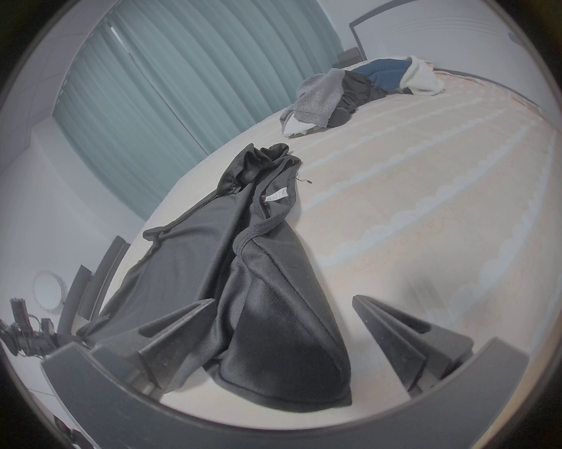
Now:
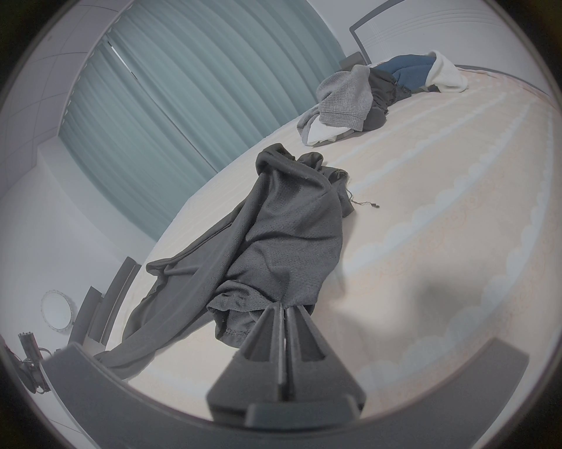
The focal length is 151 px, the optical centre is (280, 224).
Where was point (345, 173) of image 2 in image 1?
[299, 160]
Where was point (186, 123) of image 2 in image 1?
[181, 105]
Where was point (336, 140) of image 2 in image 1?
[307, 133]
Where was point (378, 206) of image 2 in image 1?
[311, 182]
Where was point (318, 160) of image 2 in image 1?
[285, 149]
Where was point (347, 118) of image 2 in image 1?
[314, 117]
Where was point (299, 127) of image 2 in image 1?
[282, 119]
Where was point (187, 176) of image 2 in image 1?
[179, 157]
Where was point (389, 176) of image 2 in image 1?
[327, 163]
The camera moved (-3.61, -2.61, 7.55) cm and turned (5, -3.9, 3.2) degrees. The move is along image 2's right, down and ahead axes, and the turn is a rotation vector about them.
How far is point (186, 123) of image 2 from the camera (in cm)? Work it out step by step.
In image 1: (181, 105)
Lens distortion: too large to triangulate
Estimated depth ≈ 113.5 cm
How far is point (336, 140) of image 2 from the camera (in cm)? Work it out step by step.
In image 1: (307, 133)
Lens distortion: too large to triangulate
Estimated depth ≈ 26.8 cm
